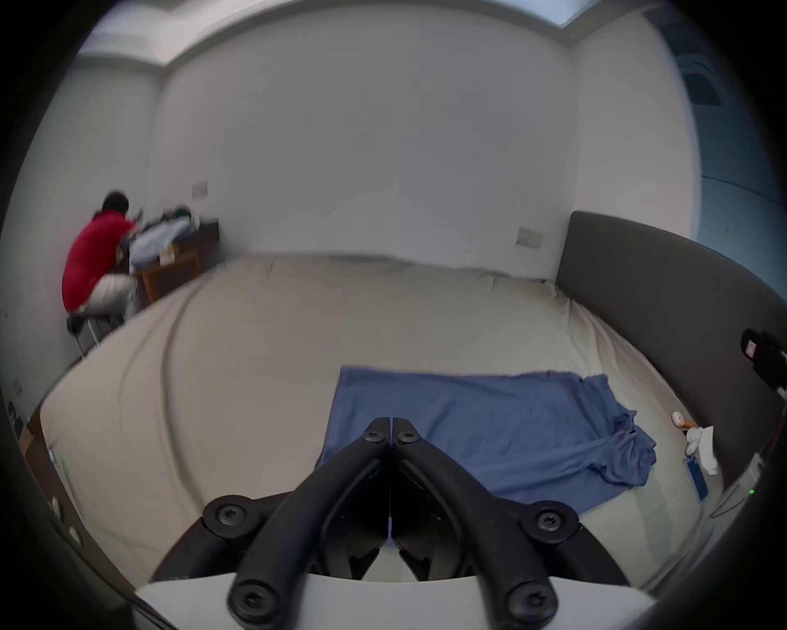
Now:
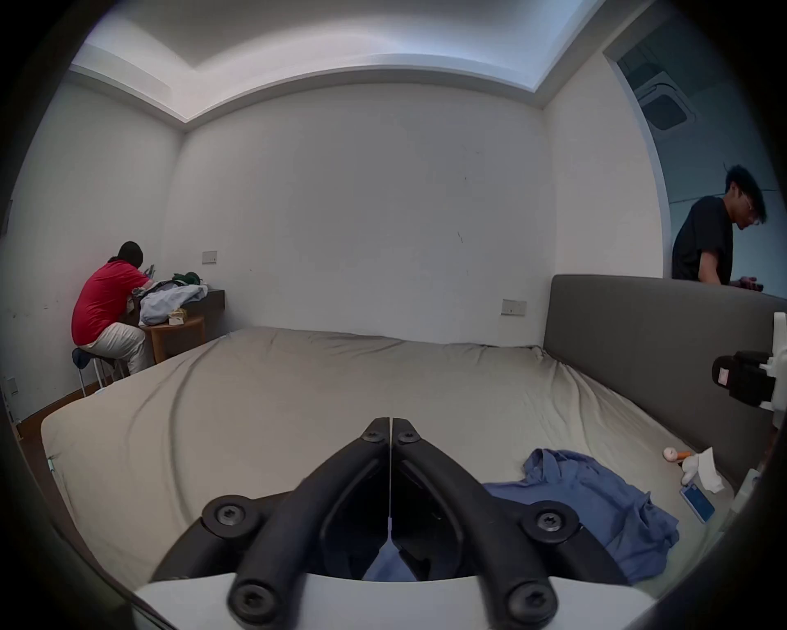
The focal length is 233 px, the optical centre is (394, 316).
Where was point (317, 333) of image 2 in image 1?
[319, 256]
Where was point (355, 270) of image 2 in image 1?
[360, 187]
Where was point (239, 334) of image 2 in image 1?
[235, 264]
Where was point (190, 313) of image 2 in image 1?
[182, 248]
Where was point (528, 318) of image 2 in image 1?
[543, 251]
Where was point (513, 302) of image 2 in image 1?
[529, 232]
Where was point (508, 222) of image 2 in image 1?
[529, 149]
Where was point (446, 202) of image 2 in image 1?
[463, 120]
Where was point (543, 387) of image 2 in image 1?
[559, 323]
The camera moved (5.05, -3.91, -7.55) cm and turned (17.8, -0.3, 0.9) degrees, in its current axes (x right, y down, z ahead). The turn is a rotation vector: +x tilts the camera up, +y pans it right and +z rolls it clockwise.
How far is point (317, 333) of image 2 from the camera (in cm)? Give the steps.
Same point in image 1: (319, 256)
Lens distortion: small
With the camera's turn undone = (319, 256) rotated by (-17.8, 0.3, -0.9) degrees = (322, 331)
Disparity in x = 322 - 317 = 5 px, too small to triangulate
Depth by eye ≈ 139.4 cm
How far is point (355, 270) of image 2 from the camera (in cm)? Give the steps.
Same point in image 1: (360, 187)
Lens distortion: too large to triangulate
Depth by eye ≈ 136.9 cm
